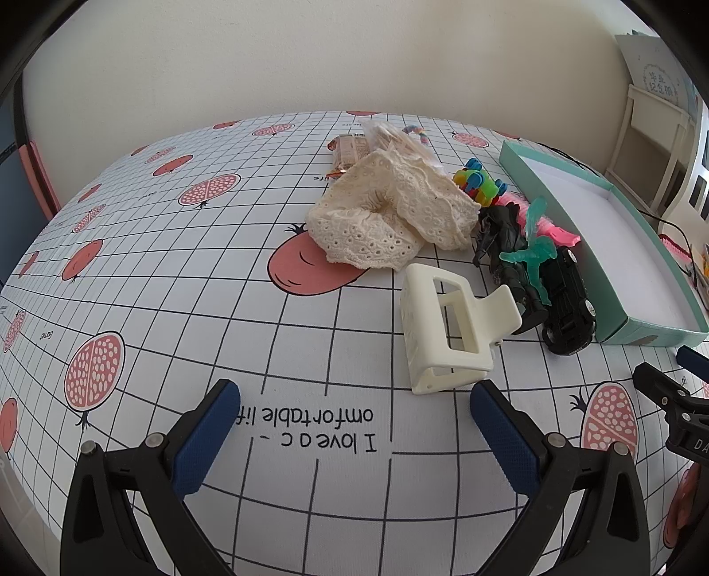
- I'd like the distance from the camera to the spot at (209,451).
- 7.5 cm
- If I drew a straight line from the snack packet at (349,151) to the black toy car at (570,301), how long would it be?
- 22.2 cm
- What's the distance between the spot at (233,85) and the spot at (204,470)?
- 71.1 cm
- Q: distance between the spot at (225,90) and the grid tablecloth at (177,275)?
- 58.6 cm
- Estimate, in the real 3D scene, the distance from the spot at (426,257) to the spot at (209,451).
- 15.9 cm
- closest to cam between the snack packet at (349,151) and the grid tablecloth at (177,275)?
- the grid tablecloth
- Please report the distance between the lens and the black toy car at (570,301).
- 11.7 cm
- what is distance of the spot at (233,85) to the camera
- 43.4 cm
